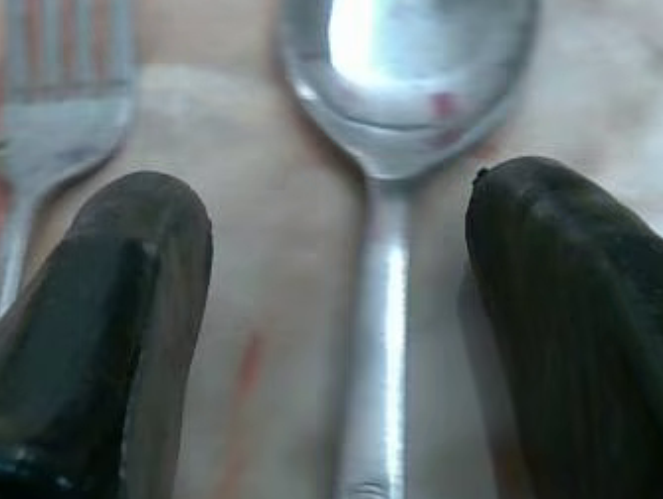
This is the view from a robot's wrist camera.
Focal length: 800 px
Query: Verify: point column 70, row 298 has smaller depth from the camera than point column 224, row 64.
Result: Yes
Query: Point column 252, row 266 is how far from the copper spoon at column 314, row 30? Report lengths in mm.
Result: Not in view
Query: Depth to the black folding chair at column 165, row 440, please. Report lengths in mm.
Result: Not in frame
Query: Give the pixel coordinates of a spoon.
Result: column 378, row 266
